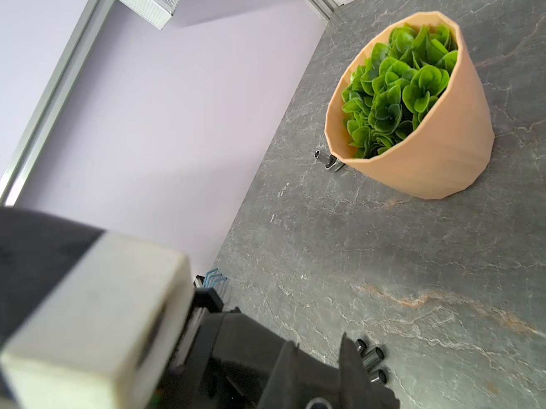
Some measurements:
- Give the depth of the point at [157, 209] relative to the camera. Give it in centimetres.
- 67.5 centimetres
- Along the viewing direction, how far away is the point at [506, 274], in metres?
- 0.206 metres
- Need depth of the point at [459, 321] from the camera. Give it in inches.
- 8.9 inches
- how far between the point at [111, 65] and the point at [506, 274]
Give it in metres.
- 0.687 metres
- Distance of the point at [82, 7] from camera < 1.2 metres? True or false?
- true
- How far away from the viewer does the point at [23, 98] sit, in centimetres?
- 54.5 centimetres
